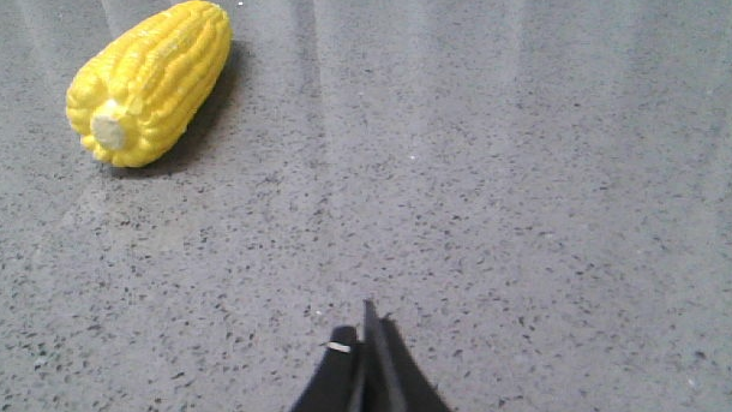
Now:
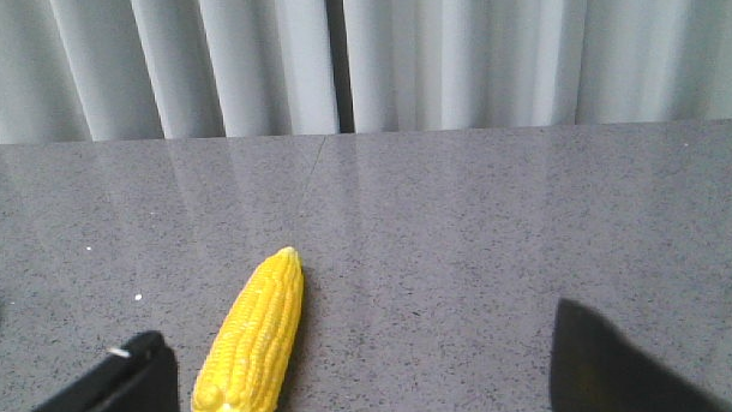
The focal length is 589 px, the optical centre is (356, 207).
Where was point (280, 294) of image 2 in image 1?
[195, 21]
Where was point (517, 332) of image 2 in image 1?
[490, 80]
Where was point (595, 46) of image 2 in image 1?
out of view
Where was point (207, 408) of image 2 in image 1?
[85, 106]
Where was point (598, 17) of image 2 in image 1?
out of view
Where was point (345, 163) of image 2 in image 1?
out of view
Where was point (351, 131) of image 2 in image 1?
out of view
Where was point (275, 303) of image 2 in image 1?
[188, 25]
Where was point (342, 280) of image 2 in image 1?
[282, 49]
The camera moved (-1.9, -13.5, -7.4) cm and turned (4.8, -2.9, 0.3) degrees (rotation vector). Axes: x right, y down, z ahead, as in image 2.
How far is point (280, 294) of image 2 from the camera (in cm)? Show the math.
Match in image 1: (195, 21)
Lens distortion: small
With the camera's turn undone = (195, 21) rotated by (-4.8, 2.9, -0.3) degrees = (229, 77)
Shift in y = 77 - 294 = -217 px
Pixels from centre = 77 - 207 = -130 px
Depth = (focal length × move down - pixels from centre × move ahead) / shift = (589 × (-13.5) - (-130) × (-7.4)) / (-217) = (-7951.5 - 962) / (-217) = -8913.5 / (-217) = 41.1 cm
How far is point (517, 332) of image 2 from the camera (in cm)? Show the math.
Match in image 1: (490, 80)
Lens distortion: small
With the camera's turn undone = (490, 80) rotated by (-4.8, 2.9, -0.3) degrees = (519, 129)
Shift in y = 129 - 332 = -203 px
Pixels from centre = 129 - 207 = -78 px
Depth = (focal length × move down - pixels from centre × move ahead) / shift = (589 × (-13.5) - (-78) × (-7.4)) / (-203) = (-7951.5 - 577.2) / (-203) = -8528.7 / (-203) = 42.0 cm
